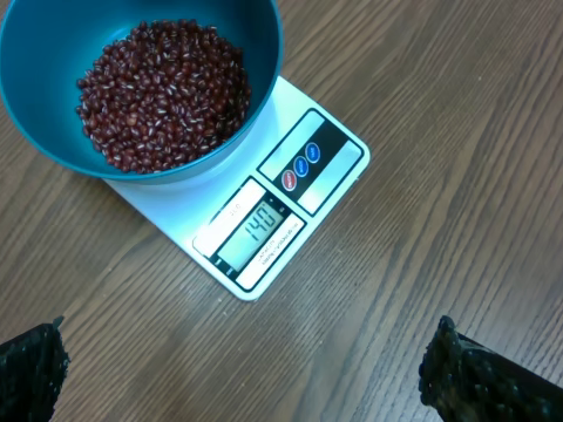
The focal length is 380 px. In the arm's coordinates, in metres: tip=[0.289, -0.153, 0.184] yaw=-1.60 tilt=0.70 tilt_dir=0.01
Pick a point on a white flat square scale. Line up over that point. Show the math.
White flat square scale: pixel (187, 211)
Going straight down, the gripper lands at: (256, 321)
Gap right in the picture ~ -0.052 m
Gap up in the picture ~ 0.078 m
Picture right, in the arm's axes = (cos(yaw), sin(yaw)) = (cos(-1.60), sin(-1.60)) = (-0.029, -1.000)
Picture up, in the arm's axes = (-sin(yaw), cos(yaw)) = (1.000, -0.029)
Move = gap right * picture right + gap up * picture up = -0.052 * (-0.029, -1.000) + 0.078 * (1.000, -0.029) = (0.080, 0.050) m
Target = tip + move = (0.289, -0.153) + (0.080, 0.050) = (0.369, -0.103) m
Distance to move = sqrt(0.080**2 + 0.050**2) = 0.094 m
Lined up before moving (within 0.02 m)? 0.094 >= 0.02, so no
